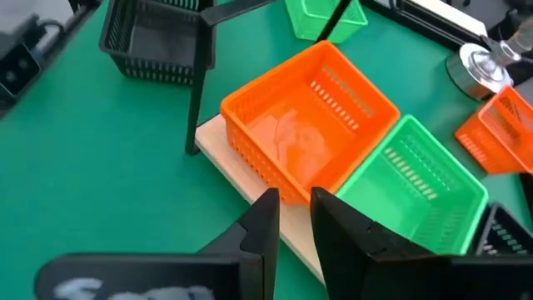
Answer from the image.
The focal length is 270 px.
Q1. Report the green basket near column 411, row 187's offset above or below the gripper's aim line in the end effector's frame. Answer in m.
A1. It's 0.085 m down in the gripper's frame.

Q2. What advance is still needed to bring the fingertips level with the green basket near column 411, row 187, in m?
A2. 0.169 m.

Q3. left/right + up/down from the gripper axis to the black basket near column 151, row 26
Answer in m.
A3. It's 0.161 m left and 0.086 m up in the gripper's frame.

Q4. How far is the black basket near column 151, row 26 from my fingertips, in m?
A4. Distance is 0.340 m.

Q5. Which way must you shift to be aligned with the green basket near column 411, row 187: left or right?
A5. Right, I think.

